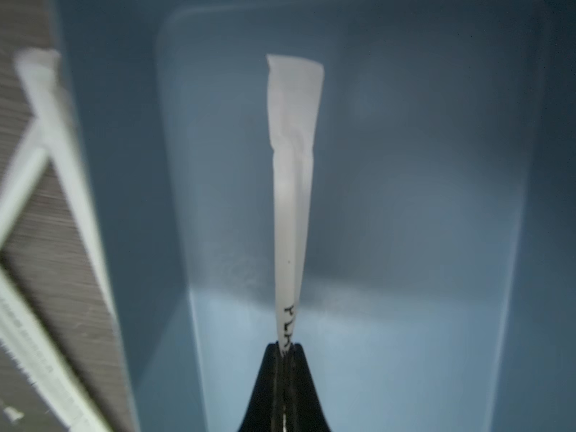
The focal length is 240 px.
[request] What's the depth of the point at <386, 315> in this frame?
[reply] about 123 mm
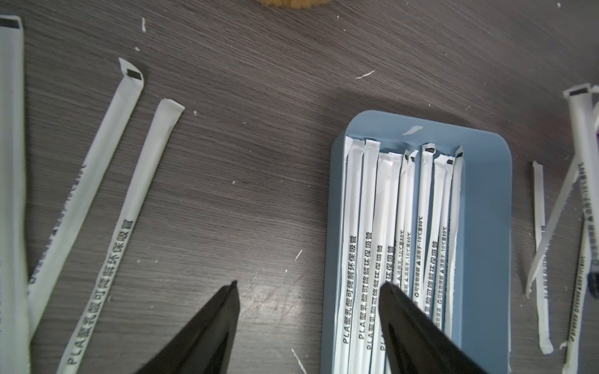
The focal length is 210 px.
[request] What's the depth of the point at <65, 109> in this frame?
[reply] about 140 mm
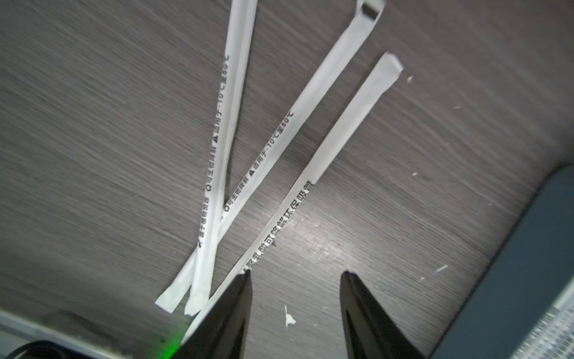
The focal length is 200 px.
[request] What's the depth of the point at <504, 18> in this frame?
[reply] about 118 mm
